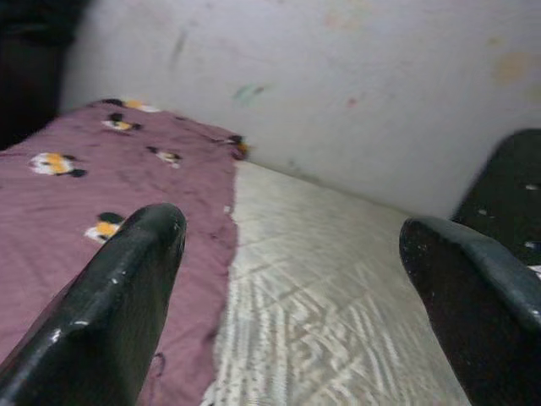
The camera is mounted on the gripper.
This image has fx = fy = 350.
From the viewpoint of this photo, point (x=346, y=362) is 643 millimetres away.
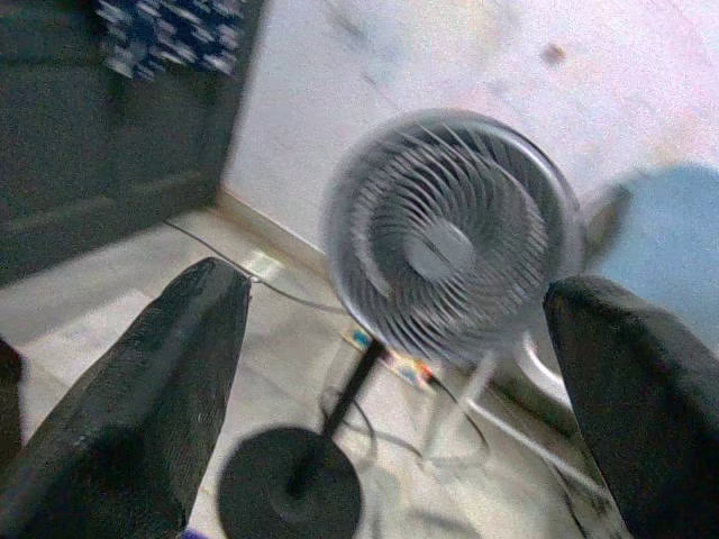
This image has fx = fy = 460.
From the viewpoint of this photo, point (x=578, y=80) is 1003 millimetres away.
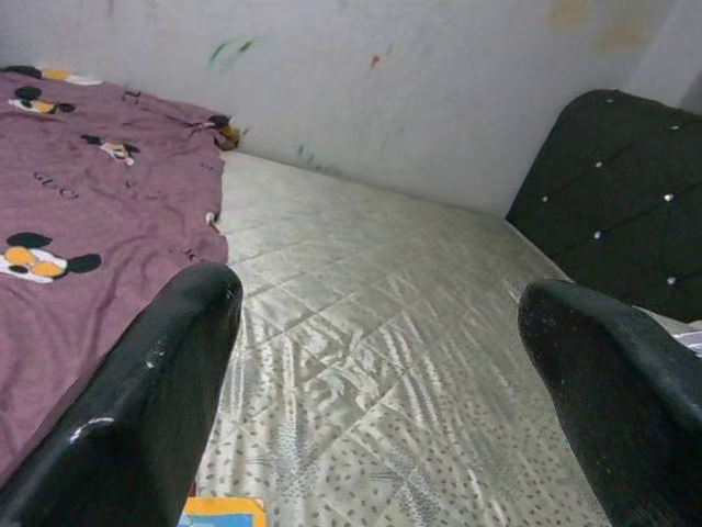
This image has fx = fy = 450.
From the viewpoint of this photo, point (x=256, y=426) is 546 millimetres away.
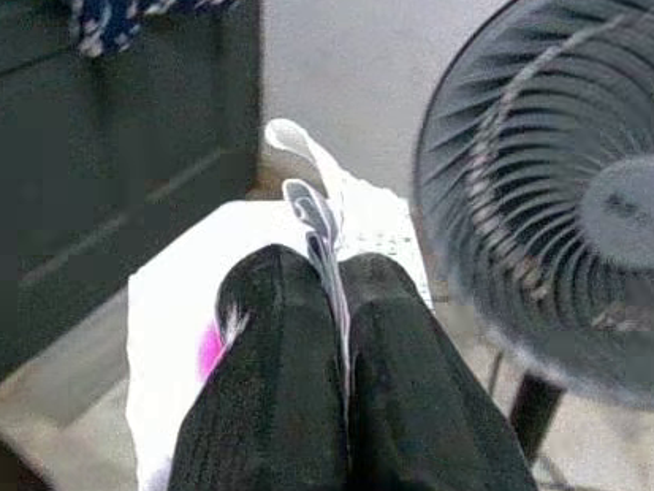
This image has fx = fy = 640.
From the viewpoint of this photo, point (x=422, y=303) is 84 millimetres away.
